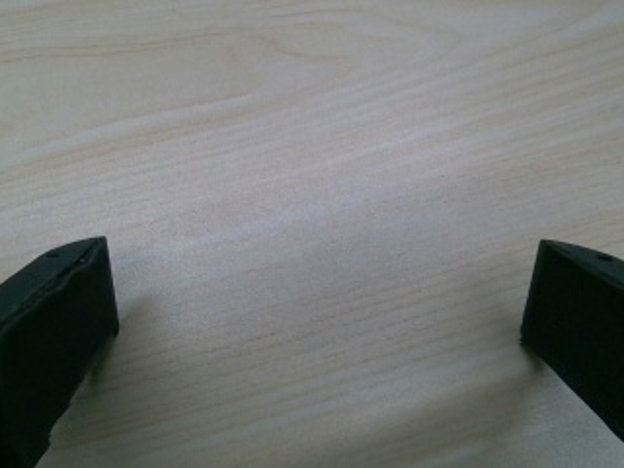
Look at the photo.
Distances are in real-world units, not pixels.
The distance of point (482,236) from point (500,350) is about 2.8 centimeters.
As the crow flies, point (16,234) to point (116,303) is 4.1 centimeters.
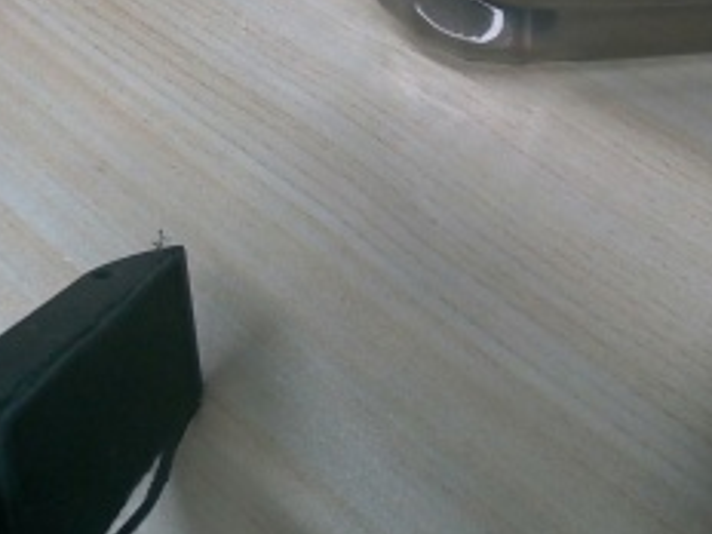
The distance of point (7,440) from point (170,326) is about 2.4 centimeters.
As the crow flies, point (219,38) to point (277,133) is 2.6 centimeters.
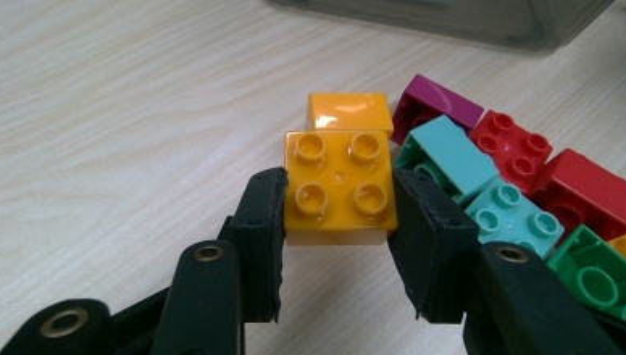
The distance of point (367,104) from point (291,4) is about 11.8 centimeters.
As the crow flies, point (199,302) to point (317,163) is 5.1 centimeters.
